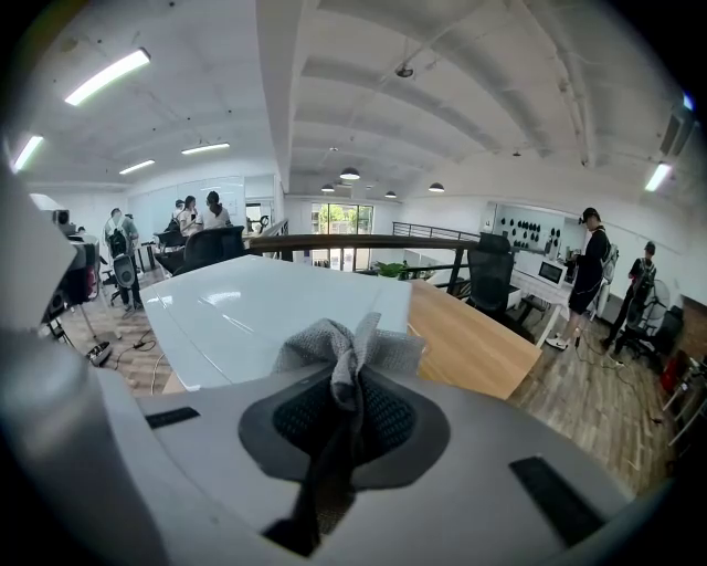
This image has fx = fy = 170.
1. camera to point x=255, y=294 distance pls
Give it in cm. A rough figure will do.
around 25 centimetres
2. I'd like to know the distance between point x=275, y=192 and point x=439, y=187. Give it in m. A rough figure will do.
around 5.19 metres
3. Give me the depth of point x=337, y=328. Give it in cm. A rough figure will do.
around 11 centimetres
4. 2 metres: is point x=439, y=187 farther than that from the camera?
yes
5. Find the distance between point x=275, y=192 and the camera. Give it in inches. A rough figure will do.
around 182 inches
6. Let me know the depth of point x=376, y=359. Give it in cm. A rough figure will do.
around 10 centimetres
